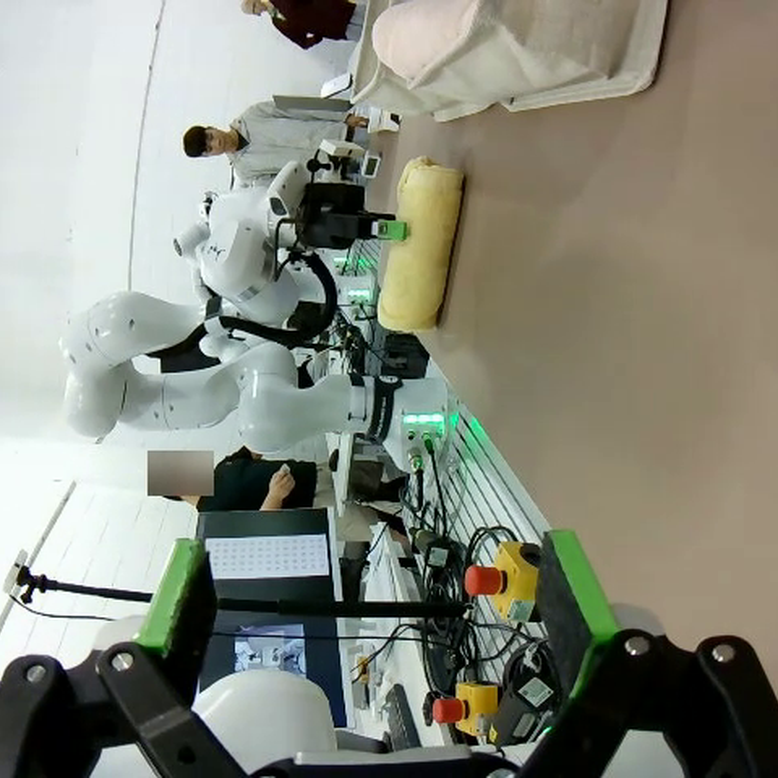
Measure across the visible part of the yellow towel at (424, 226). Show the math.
True span ≈ 21.3 cm
Edges: (408, 331), (435, 163)
Span in pixels = sqrt((435 - 408)^2 + (331 - 163)^2) = 170 px
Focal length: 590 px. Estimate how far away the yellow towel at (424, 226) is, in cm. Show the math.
Distance from the camera = focal length * true span / span in pixels = 590 * 21.3 / 170 = 73.9 cm
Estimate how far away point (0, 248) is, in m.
3.940
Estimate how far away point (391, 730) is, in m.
1.135
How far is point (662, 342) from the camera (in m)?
0.314
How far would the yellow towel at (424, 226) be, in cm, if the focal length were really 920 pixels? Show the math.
Distance from the camera = focal length * true span / span in pixels = 920 * 21.3 / 170 = 115.3 cm
